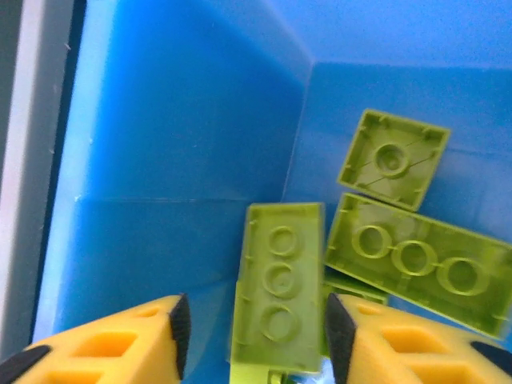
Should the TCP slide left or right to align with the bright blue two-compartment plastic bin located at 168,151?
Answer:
Left.
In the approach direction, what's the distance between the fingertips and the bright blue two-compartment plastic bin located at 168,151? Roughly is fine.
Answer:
~2 cm.
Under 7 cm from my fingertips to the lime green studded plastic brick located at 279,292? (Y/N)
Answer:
Y.
